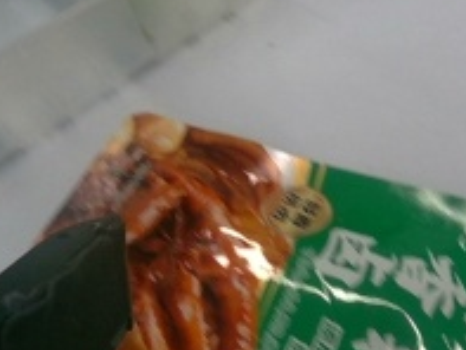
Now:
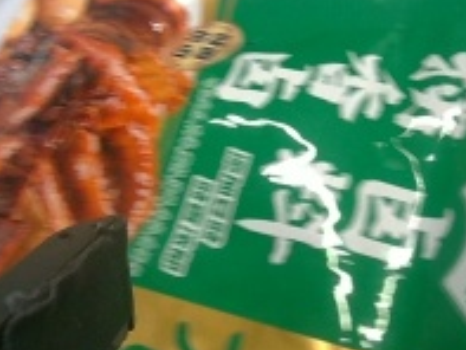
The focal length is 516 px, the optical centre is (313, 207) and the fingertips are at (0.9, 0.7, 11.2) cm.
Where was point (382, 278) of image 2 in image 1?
out of view
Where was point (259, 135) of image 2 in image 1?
[350, 312]
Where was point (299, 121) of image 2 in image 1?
[386, 306]
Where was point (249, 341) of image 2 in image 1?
out of view
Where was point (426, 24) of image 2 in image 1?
out of view
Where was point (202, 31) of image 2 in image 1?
[295, 195]
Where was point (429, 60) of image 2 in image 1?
out of view
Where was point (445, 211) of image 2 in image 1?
out of view
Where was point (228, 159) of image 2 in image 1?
[322, 328]
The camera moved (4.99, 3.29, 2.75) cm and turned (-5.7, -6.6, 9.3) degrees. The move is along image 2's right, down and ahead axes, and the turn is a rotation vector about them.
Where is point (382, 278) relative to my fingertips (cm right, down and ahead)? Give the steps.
Same point in image 1: out of view, so can't triangulate
Depth by eye ≈ 11.6 cm
Right of the camera = (x − centre x) × depth ÷ focal length = (382 − 313) × 11.6 ÷ 516 = 1.6 cm
Down from the camera = (y − centre y) × depth ÷ focal length = (278 − 207) × 11.6 ÷ 516 = 1.6 cm
Offset = (right, down, depth) − fingertips = (1.6, 1.6, 11.6) − (0.9, 0.7, 11.2) = (0.7, 0.9, 0.4) cm
Between the fingers? maybe
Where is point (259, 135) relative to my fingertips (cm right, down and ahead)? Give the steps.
Same point in image 1: (350, 312)
Lens distortion: small
Corrected for the turn = (350, 312) rotated by (5.7, 6.6, -9.3) degrees = (422, 249)
Disparity in x = 422 − 259 = 163 px
Pixels from centre = 422 − 313 = 109 px
Depth = (focal length × move right − pixels from centre × move ahead) ÷ disparity = (516 × 4.99 − 109 × 2.75) ÷ 163 = (2574.84 − 299.75) ÷ 163 = 2275.09 ÷ 163 = 14.0 cm
Right of the camera = (x − centre x) × depth ÷ focal length = (259 − 313) × 14.0 ÷ 516 = -1.5 cm
Down from the camera = (y − centre y) × depth ÷ focal length = (135 − 207) × 14.0 ÷ 516 = -2.0 cm
Offset = (right, down, depth) − fingertips = (-1.5, -2.0, 14.0) − (0.9, 0.7, 11.2) = (-2.4, -2.7, 2.8) cm
Between the fingers? no
